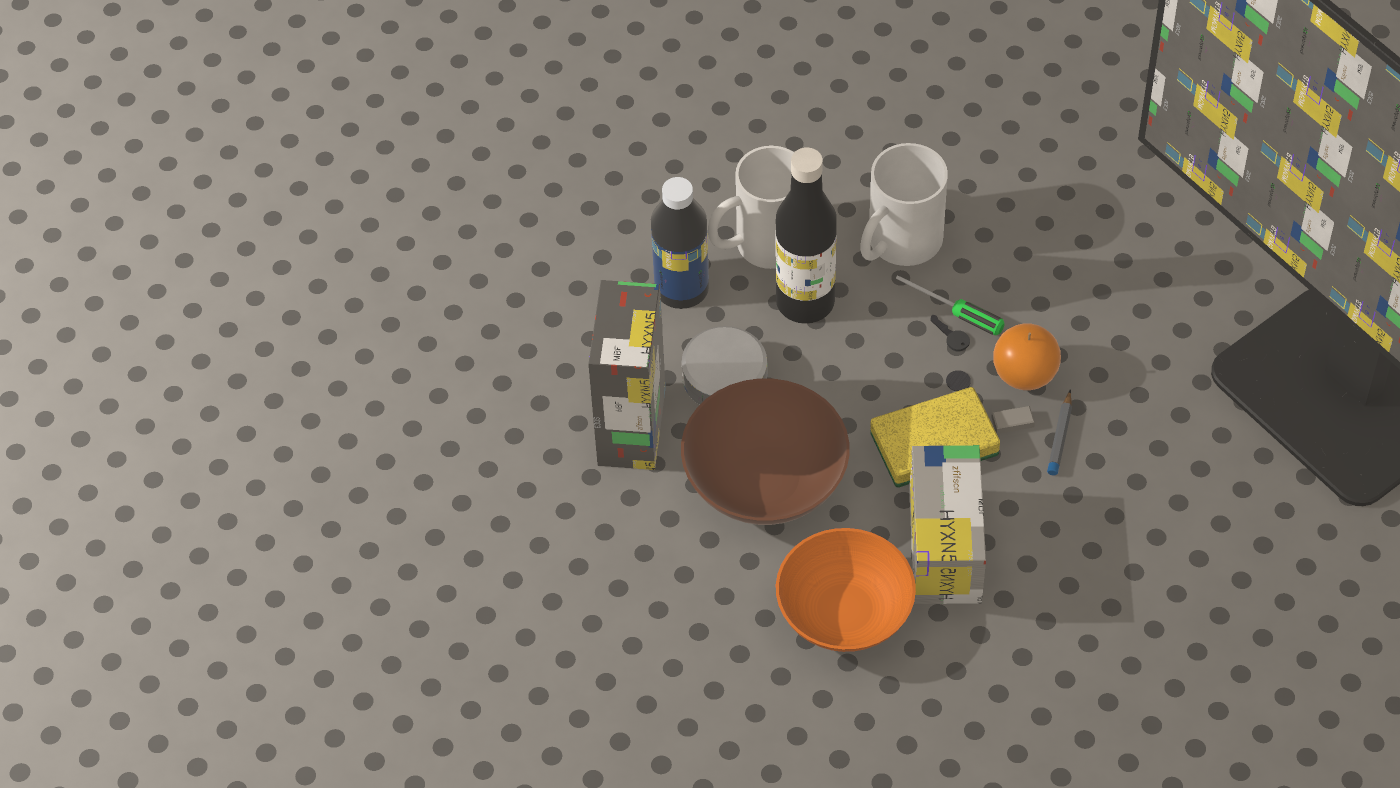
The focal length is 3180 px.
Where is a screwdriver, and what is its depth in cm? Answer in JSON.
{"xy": [967, 312], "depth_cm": 320.5}
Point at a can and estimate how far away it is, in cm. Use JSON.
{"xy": [721, 361], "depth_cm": 315.8}
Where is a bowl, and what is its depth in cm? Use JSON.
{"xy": [845, 589], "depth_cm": 304.6}
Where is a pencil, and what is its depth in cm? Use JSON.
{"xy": [1060, 436], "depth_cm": 313.0}
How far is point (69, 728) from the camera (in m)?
2.986
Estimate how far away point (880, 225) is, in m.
3.224
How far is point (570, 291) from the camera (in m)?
3.252
